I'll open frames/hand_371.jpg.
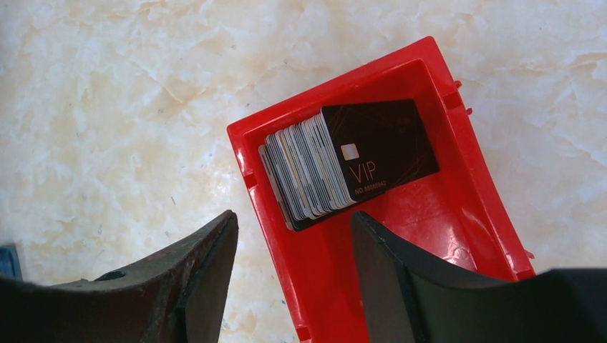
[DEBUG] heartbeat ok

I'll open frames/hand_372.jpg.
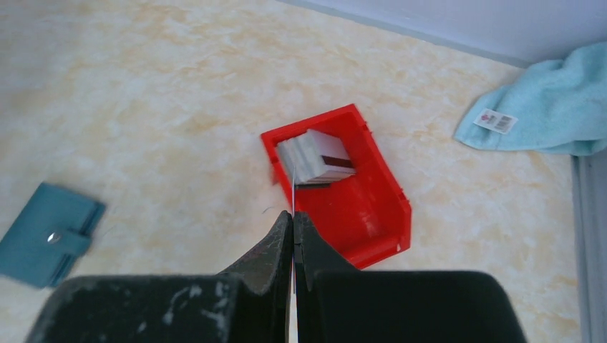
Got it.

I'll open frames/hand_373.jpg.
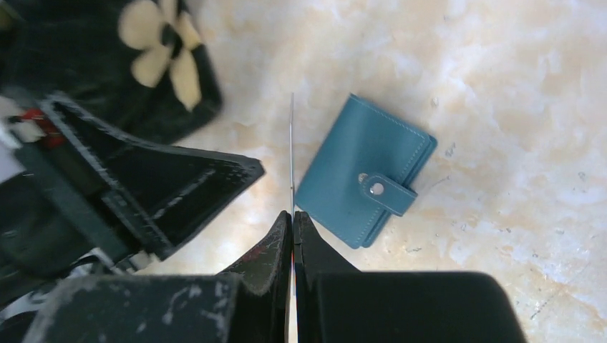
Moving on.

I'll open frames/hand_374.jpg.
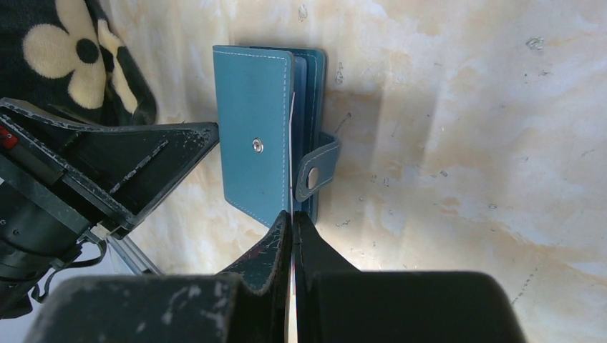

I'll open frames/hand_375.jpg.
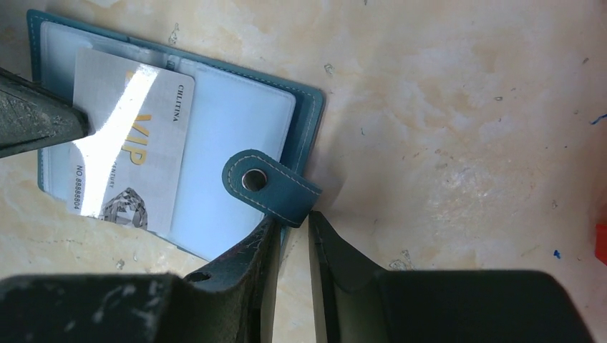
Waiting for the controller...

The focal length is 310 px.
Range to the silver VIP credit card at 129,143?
~15.4 cm

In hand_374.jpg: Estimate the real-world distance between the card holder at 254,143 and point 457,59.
~10.9 cm

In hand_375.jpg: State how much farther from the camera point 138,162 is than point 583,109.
~4.3 cm

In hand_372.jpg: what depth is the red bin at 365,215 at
~40.3 cm

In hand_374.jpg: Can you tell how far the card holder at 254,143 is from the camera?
~17.8 cm

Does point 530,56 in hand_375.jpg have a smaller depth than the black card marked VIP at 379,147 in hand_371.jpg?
yes

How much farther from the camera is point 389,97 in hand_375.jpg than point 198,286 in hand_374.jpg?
9.7 cm

